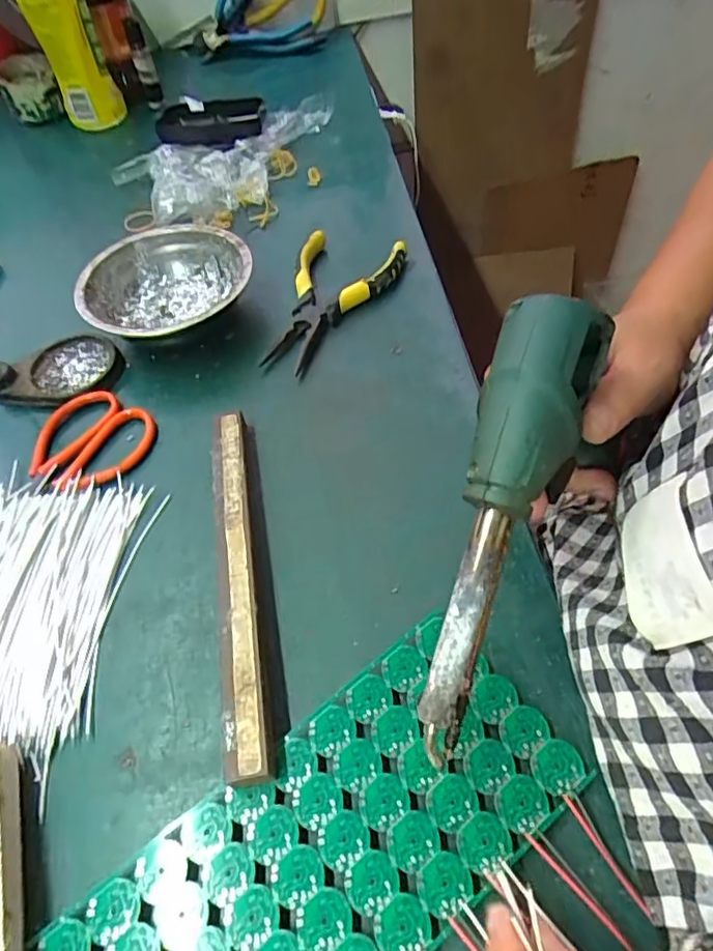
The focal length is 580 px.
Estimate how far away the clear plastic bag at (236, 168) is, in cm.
53.2
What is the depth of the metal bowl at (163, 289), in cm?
45.1
